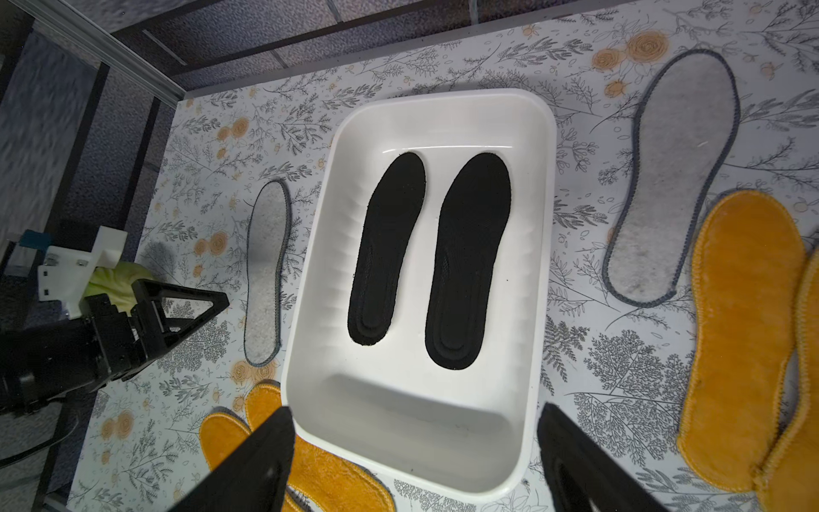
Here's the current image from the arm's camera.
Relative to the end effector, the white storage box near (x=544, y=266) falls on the right.
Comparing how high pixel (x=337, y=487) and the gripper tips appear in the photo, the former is lower.
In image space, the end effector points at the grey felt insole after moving up.
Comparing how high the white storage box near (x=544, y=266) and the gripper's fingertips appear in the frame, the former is higher.
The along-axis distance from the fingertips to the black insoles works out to 26 cm.
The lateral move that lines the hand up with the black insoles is 3 cm to the left.
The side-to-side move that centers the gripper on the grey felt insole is 26 cm to the right.
